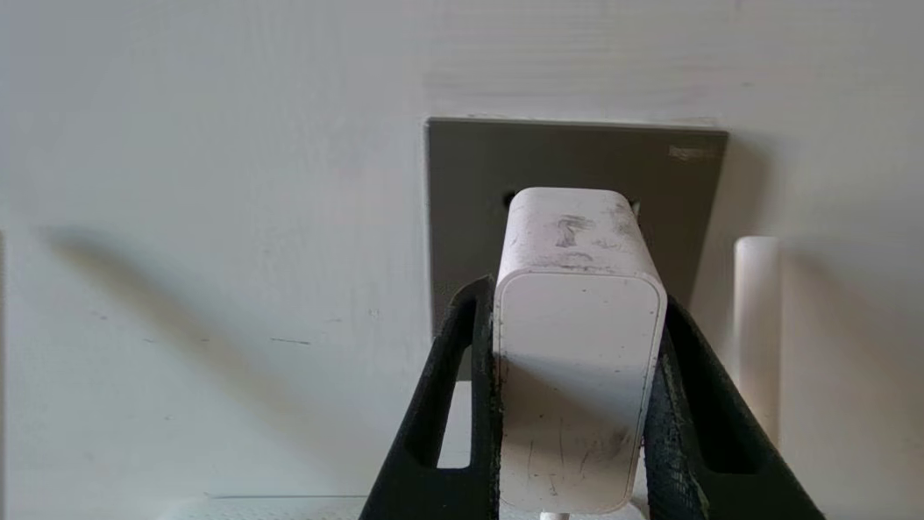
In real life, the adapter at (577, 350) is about 6.9 cm long.
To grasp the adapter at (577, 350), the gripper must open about 2.9 cm.
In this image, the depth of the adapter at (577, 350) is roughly 10.1 cm.
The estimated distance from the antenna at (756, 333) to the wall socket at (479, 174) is 10.6 cm.
